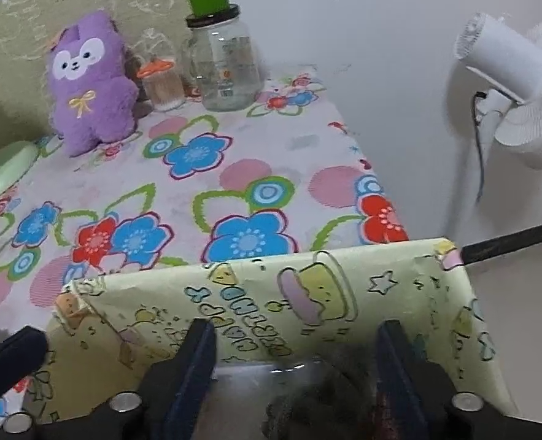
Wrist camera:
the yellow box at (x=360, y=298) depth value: 17.2 centimeters
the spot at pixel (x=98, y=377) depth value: 17.7 centimeters
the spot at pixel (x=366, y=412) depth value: 14.9 centimeters
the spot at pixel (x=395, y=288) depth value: 16.9 centimeters
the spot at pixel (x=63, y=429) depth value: 6.8 centimeters
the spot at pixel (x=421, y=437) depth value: 6.4 centimeters
